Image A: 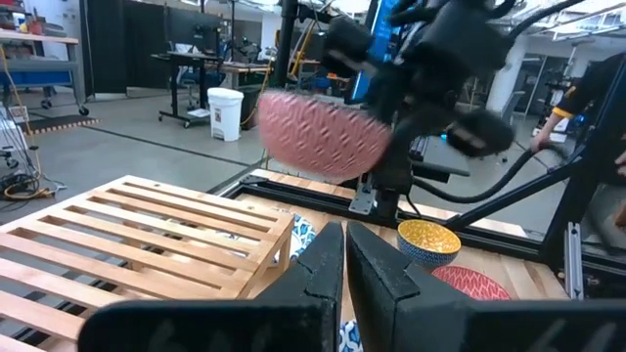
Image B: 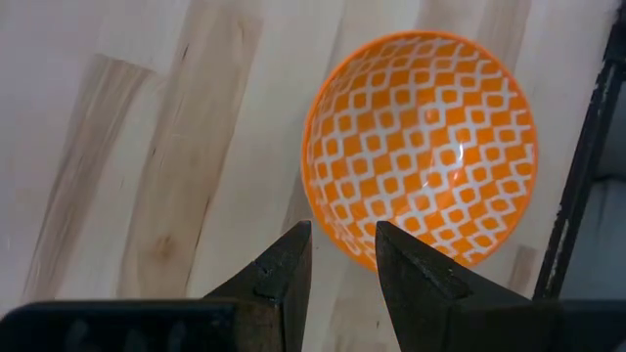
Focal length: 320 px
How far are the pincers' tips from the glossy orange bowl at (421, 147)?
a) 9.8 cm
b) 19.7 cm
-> a
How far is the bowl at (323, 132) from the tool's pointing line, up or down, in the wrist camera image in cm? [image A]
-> 0.7 cm up
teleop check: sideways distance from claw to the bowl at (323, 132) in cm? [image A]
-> 0.5 cm to the left
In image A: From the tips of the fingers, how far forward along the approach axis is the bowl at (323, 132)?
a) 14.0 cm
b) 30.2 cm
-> a
